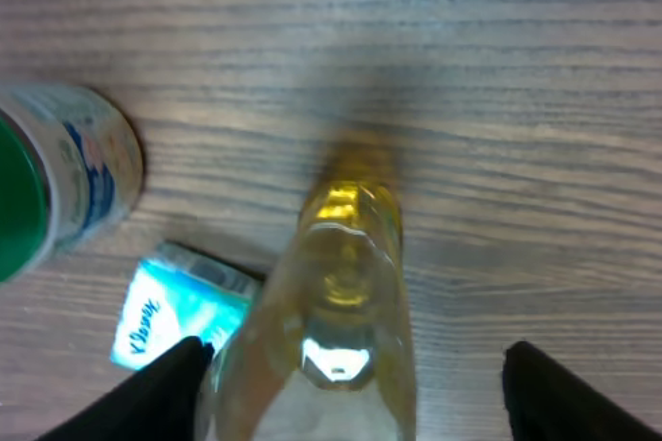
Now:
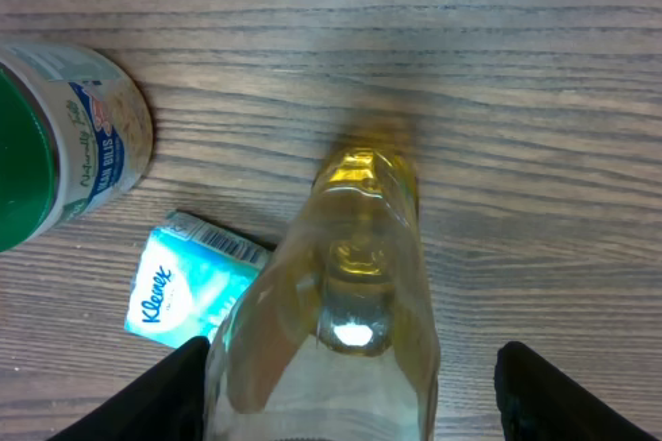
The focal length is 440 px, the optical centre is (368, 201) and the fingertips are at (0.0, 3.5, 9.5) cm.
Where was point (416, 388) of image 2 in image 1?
[395, 422]
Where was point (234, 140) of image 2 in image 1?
[222, 173]
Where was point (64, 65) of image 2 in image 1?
[57, 105]
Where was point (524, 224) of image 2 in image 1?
[505, 252]
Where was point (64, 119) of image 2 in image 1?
[57, 159]
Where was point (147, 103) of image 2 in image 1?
[138, 137]
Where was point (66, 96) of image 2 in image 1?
[60, 136]
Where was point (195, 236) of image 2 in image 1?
[183, 268]
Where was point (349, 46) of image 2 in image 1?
[333, 83]
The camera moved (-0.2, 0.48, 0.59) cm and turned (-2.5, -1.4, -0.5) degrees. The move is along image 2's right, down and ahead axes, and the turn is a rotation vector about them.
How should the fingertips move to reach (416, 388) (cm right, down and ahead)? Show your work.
Match in image 1: (395, 422)
Lens distortion: small
Corrected for the turn = (395, 422) rotated by (2.5, 1.4, 0.5) degrees = (403, 399)
Disparity in x = 403 − 416 = -13 px
Pixels from centre = 403 − 368 = 35 px
Depth = (focal length × move right − pixels from centre × move ahead) / disparity = (440 × (-0.2) − 35 × 0.59) / (-13) = (-88 − 20.65) / (-13) = -108.65 / (-13) = 8.4 cm
Right of the camera = (x − centre x) × depth / focal length = (416 − 368) × 8.4 / 440 = 0.9 cm
Down from the camera = (y − centre y) × depth / focal length = (388 − 201) × 8.4 / 440 = 3.6 cm
From the fingertips = (right, down, depth) − fingertips = (0.9, 3.6, 8.4) − (0.0, 3.5, 9.5) = (0.9, 0.1, -1.1) cm
Between the fingers? yes
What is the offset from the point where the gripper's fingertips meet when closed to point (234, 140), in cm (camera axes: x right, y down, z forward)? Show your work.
Match in image 1: (222, 173)
Lens distortion: small
Corrected for the turn = (222, 173) rotated by (2.5, 1.4, 0.5) degrees = (234, 153)
Disparity in y = 153 − 140 = 13 px
Pixels from centre = 153 − 201 = -48 px
Depth = (focal length × move down − pixels from centre × move ahead) / disparity = (440 × 0.48 − (-48) × 0.59) / 13 = (211.2 − (-28.32)) / 13 = 239.52 / 13 = 18.4 cm
Right of the camera = (x − centre x) × depth / focal length = (234 − 368) × 18.4 / 440 = -5.6 cm
Down from the camera = (y − centre y) × depth / focal length = (140 − 201) × 18.4 / 440 = -2.6 cm
From the fingertips = (right, down, depth) − fingertips = (-5.6, -2.6, 18.4) − (0.0, 3.5, 9.5) = (-5.6, -6.1, 8.9) cm
Between the fingers? no
